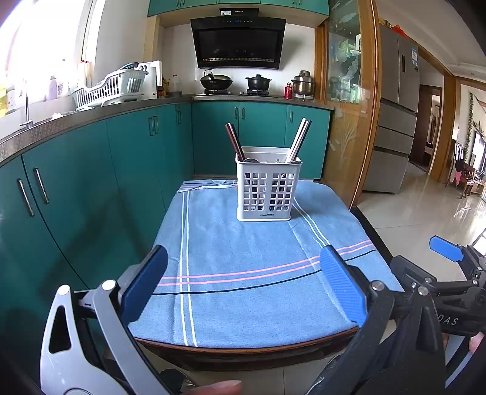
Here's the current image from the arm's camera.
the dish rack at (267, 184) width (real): 0.13 meters.
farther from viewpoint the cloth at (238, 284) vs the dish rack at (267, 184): The dish rack.
